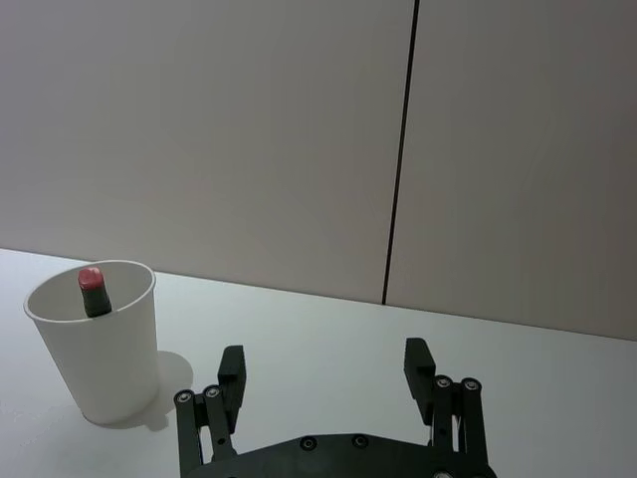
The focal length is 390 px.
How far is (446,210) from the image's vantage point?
423 millimetres

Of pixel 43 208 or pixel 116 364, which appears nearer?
pixel 116 364

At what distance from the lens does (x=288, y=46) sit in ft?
1.270

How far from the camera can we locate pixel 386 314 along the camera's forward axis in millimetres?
473

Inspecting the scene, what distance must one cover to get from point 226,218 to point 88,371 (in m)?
0.244

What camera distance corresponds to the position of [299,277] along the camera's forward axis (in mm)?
500

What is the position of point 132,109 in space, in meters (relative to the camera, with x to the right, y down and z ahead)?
(-0.213, -0.151, 0.451)

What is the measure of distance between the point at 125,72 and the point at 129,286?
252 mm

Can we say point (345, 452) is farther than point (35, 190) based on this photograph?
No

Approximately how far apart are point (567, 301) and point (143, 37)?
54.7 centimetres

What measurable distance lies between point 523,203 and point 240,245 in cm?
32.8

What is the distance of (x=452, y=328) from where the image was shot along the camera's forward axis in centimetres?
45.4

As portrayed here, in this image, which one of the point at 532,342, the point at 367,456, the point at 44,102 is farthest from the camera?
the point at 44,102

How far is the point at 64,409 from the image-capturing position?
33.3cm

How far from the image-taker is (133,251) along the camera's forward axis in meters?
0.540

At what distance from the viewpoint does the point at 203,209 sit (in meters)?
0.488

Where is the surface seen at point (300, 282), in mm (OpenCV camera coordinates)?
(-21, 55, 503)

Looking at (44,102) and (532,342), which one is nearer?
(532,342)

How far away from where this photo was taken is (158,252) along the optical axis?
1.744 ft

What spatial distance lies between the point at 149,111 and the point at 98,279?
273 millimetres

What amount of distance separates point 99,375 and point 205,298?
208mm

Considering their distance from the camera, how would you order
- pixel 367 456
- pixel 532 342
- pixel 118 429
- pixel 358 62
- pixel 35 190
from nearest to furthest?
pixel 367 456 < pixel 118 429 < pixel 358 62 < pixel 532 342 < pixel 35 190

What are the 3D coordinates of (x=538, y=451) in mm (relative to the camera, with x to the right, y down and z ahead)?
(179, 171, 312)
